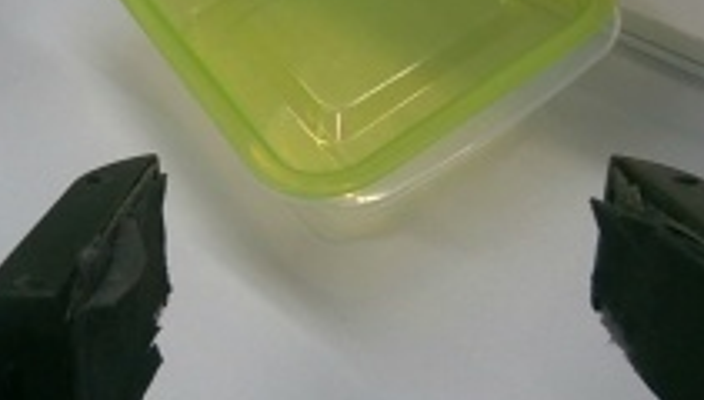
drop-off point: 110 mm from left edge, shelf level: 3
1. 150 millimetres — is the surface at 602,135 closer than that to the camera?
No.
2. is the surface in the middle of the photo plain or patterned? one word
plain
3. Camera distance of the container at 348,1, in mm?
209 millimetres.
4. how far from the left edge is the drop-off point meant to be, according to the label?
110 mm
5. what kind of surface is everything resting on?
it's a plain, pale white or greyish surface.
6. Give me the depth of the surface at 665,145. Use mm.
218 millimetres.
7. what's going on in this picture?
a clear plastic container with a see-through green lid sits on a pale surface, with two dark gripper fingers reaching in from either side.
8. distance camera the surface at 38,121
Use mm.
262 millimetres.
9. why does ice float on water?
ice is less dense than liquid water because water expands when it freezes.
